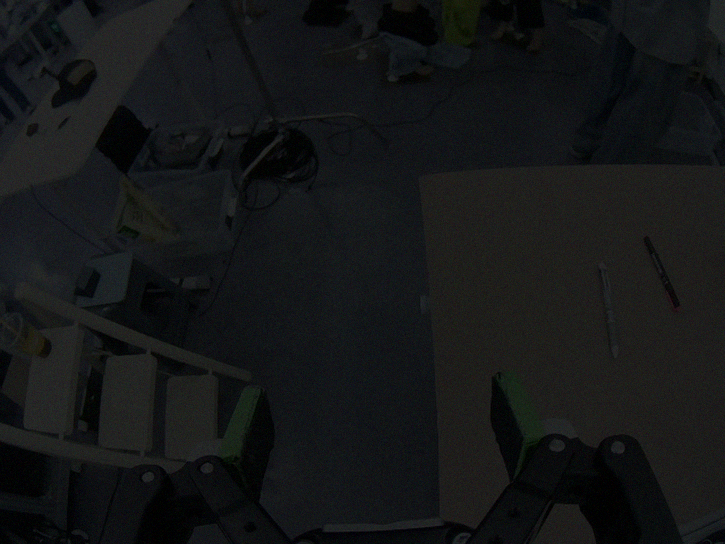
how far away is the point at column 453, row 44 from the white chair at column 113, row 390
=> 255 centimetres
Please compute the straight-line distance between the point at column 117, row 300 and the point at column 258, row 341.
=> 58 centimetres
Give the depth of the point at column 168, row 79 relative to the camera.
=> 279 centimetres
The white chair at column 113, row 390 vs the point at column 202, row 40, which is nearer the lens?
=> The white chair at column 113, row 390
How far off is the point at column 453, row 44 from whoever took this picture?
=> 225 centimetres
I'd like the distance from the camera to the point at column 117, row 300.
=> 123 centimetres
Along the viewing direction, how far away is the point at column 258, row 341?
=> 158 centimetres
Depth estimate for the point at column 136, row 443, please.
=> 103 centimetres
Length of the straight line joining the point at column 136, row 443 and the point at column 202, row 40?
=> 334 centimetres
